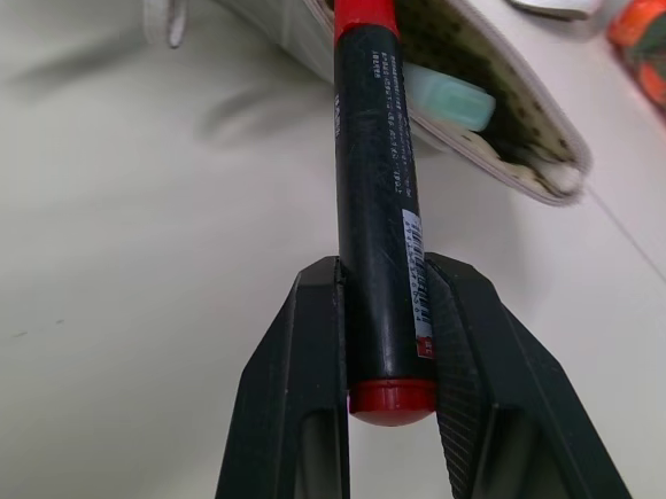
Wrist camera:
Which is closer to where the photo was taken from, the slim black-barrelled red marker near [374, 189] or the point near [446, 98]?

The slim black-barrelled red marker is closest.

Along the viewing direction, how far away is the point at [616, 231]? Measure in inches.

Depth: 11 inches.

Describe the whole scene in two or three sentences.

A dark two-fingered gripper holds a black and red marker above a pale surface. Behind it lies an open zippered pouch with a spotted lining and a pale-green item inside. Blurry white and orange objects sit near the top right corner.

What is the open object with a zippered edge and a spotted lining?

A pencil case or pouch

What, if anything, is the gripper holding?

It is holding a black marker with red ends.

